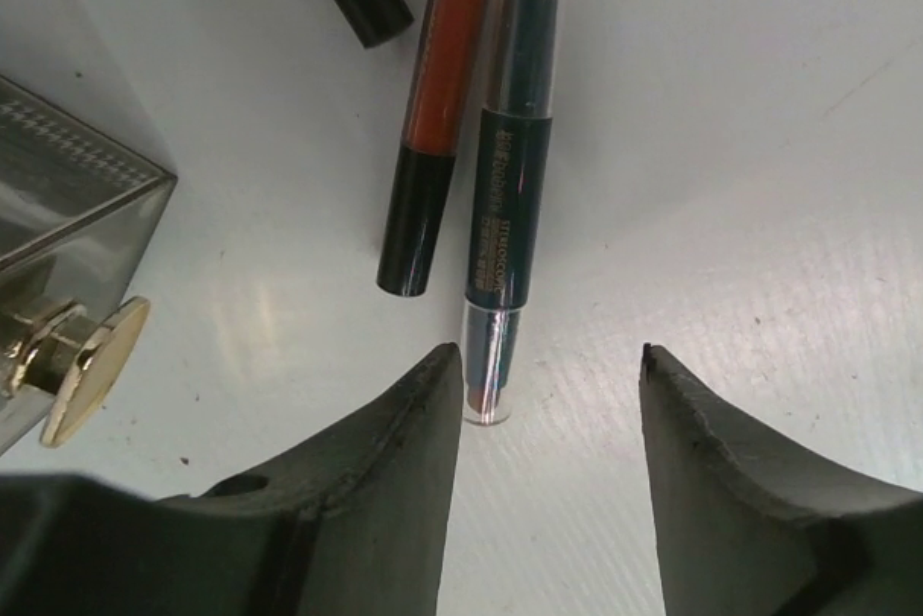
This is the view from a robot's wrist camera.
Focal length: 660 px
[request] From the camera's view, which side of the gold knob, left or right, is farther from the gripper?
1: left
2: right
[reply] 1
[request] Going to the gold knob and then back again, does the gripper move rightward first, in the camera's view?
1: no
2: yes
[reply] 1
